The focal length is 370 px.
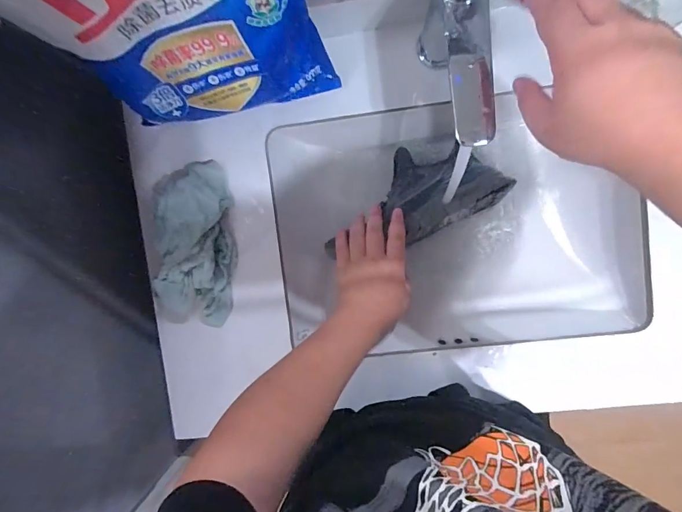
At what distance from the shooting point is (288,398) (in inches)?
13.37

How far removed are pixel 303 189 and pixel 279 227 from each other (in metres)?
0.069

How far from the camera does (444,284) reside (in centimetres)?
55.8

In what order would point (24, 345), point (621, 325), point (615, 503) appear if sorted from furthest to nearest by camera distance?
point (621, 325)
point (24, 345)
point (615, 503)

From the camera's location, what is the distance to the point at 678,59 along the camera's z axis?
0.223 m

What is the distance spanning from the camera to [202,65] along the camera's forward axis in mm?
368

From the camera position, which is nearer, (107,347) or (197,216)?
(197,216)

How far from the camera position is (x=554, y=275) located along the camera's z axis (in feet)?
1.718

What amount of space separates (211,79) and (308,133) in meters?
0.149

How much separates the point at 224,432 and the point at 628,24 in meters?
0.399

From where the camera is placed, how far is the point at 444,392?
436 mm

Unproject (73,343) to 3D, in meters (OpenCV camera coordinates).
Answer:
(-0.319, 0.104, 0.442)

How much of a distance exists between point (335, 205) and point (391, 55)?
0.201m

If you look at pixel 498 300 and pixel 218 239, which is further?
pixel 498 300

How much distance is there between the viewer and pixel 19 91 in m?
0.424

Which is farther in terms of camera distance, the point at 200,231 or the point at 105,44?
the point at 200,231

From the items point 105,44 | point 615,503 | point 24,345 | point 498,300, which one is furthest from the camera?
point 498,300

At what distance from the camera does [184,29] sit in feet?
1.090

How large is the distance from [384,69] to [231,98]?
179 millimetres

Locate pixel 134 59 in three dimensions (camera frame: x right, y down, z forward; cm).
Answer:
(-19.1, -18.2, 34.2)

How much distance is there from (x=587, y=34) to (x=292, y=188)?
0.338 m

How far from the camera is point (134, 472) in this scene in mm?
478

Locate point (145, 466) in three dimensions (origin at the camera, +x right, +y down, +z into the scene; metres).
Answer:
(-0.261, 0.281, 0.494)
